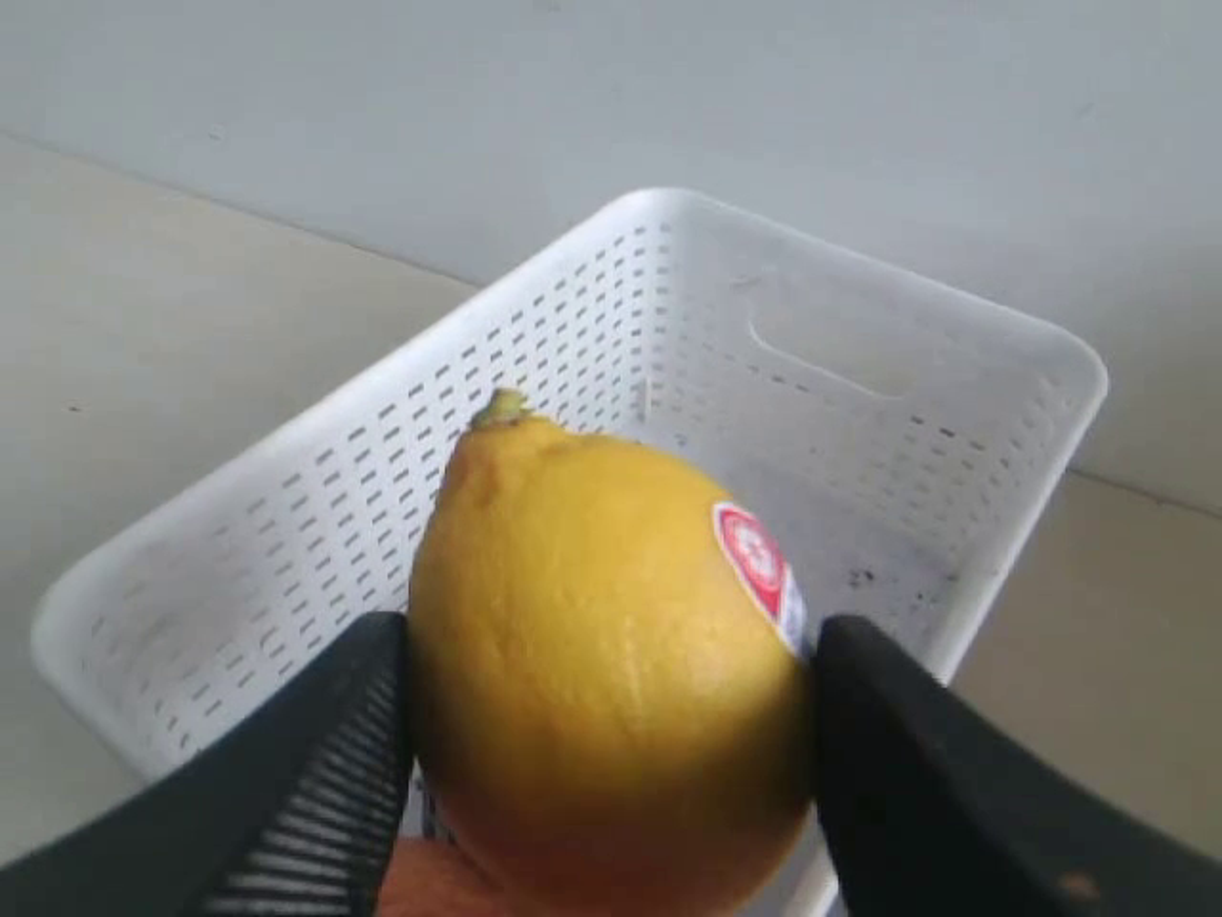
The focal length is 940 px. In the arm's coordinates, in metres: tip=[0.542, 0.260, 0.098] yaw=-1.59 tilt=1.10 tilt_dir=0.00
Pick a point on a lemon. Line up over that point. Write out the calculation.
Lemon: at (613, 669)
Where the gripper would land: (620, 684)
Offset right in the image ≈ -0.001 m
Offset up in the image ≈ -0.012 m
Image right, in the arm's axes = (cos(yaw), sin(yaw)) = (cos(-1.59), sin(-1.59)) = (-0.019, -1.000)
Image up, in the arm's axes = (-sin(yaw), cos(yaw)) = (1.000, -0.019)
Move = offset right · image right + offset up · image up = -0.001 · (-0.019, -1.000) + (-0.012) · (1.000, -0.019) = (-0.012, 0.001) m
New position = tip + move = (0.542, 0.260) + (-0.012, 0.001) = (0.530, 0.261) m
Distance to move = √((-0.012)² + 0.001²) = 0.012 m
Lined up already (within 0.02 m)? 0.012 < 0.02, so yes
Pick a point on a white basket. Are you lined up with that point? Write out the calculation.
White basket: at (800, 381)
Where the gripper would land: (620, 684)
Offset right in the image ≈ 0.059 m
Offset up in the image ≈ 0.155 m
Image right, in the arm's axes = (cos(yaw), sin(yaw)) = (cos(-1.59), sin(-1.59)) = (-0.019, -1.000)
Image up, in the arm's axes = (-sin(yaw), cos(yaw)) = (1.000, -0.019)
Move = offset right · image right + offset up · image up = 0.059 · (-0.019, -1.000) + 0.155 · (1.000, -0.019) = (0.154, -0.062) m
New position = tip + move = (0.542, 0.260) + (0.154, -0.062) = (0.696, 0.198) m
Distance to move = √(0.154² + (-0.062)²) = 0.166 m
Lined up (within 0.02 m)? 0.166 ≥ 0.02, so no
